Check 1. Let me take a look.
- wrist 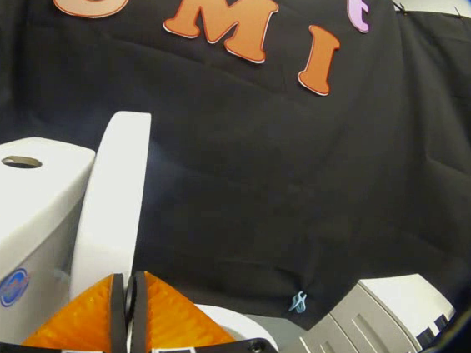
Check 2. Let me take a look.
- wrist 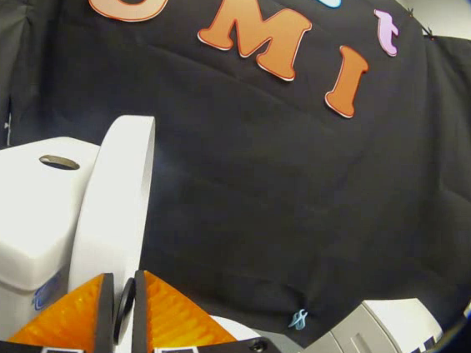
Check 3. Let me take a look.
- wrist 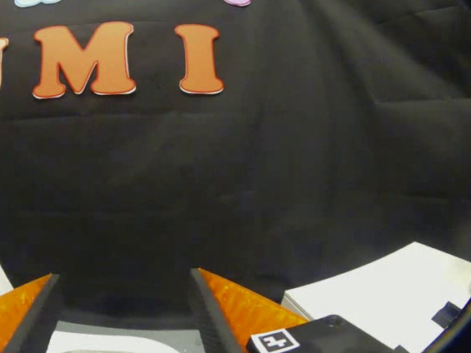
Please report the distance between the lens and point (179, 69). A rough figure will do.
1016 millimetres
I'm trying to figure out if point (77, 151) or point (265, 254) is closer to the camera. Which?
point (77, 151)
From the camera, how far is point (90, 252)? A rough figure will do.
1059 millimetres
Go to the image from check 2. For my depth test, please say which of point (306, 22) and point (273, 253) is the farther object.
point (273, 253)
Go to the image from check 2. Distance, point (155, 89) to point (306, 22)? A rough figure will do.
785 millimetres
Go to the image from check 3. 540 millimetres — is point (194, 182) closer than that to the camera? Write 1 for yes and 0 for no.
0
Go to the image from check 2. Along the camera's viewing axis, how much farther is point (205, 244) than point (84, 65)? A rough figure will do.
363 millimetres
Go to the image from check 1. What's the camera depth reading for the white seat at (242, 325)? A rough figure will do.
602 millimetres
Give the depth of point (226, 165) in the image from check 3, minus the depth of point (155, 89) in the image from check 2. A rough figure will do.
195 millimetres
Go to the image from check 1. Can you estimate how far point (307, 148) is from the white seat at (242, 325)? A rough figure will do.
894 millimetres
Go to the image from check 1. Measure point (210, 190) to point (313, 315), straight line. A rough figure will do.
1520 millimetres
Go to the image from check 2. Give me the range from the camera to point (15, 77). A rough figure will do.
716 millimetres
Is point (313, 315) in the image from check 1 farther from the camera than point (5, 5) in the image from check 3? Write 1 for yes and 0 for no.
1
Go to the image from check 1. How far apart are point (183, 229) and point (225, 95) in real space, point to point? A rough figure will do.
703 millimetres
